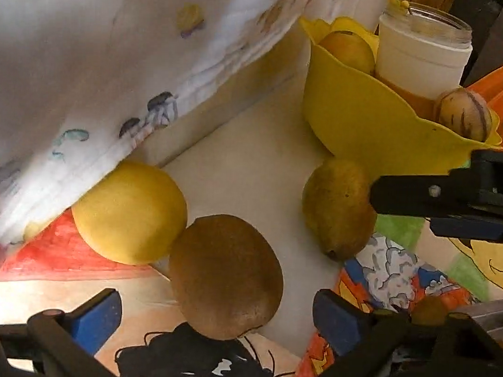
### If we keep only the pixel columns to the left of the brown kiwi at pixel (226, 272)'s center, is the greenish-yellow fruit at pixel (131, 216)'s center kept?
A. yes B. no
A.

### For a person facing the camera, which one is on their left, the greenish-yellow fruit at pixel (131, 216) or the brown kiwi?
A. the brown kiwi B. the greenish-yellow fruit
A.

